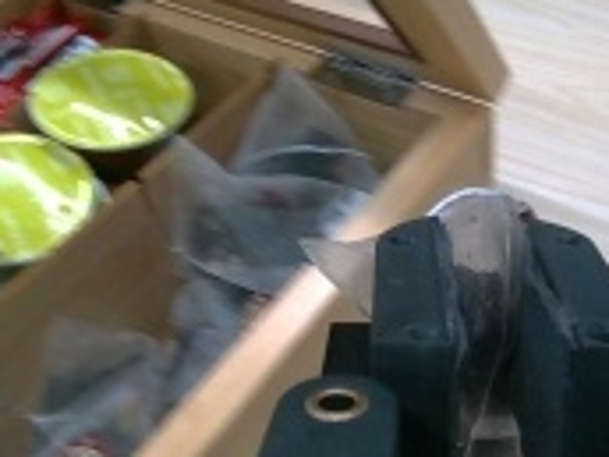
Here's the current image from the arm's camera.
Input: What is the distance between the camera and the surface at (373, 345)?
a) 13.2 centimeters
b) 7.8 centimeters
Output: b
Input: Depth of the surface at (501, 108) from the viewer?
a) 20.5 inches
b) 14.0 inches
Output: b
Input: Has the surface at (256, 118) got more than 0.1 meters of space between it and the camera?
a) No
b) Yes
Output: b
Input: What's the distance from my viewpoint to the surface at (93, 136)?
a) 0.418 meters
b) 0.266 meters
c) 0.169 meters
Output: b
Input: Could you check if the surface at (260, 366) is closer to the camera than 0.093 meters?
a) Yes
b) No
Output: b
